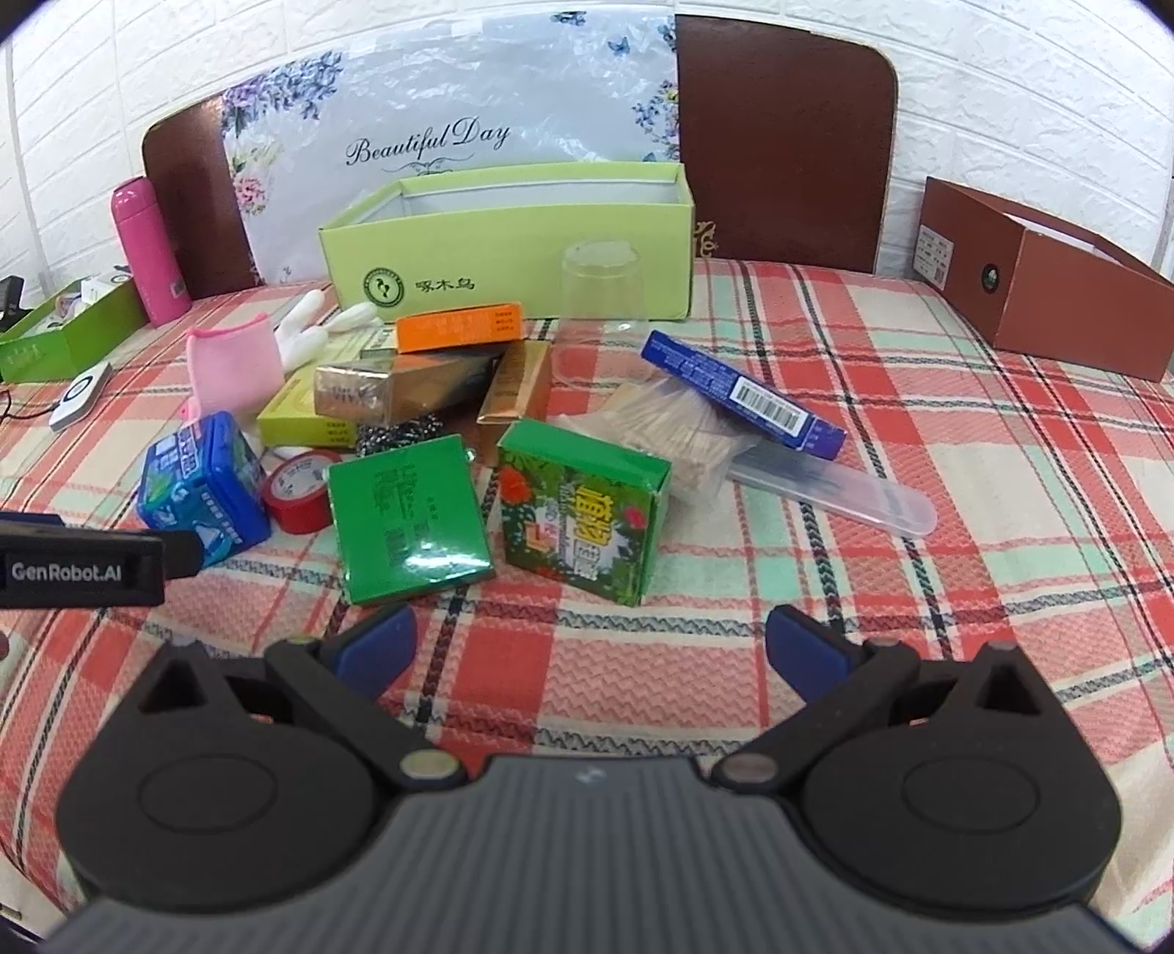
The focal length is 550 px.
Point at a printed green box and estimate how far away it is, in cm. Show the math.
Position in the image: (585, 505)
Edge pixels: (499, 487), (657, 536)
Size in pixels = sqrt((657 - 499)^2 + (536 - 487)^2) = 165 px
True size ≈ 6.4 cm
Depth = focal length * true size / size in pixels = 550 * 6.4 / 165 = 21.3 cm
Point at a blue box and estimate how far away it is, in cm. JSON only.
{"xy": [789, 422], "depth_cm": 24.1}
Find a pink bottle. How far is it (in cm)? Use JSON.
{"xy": [161, 269], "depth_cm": 48.7}
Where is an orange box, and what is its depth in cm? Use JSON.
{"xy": [491, 323], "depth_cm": 26.7}
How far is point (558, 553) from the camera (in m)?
0.22
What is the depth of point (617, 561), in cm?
20.3
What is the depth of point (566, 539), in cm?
21.0
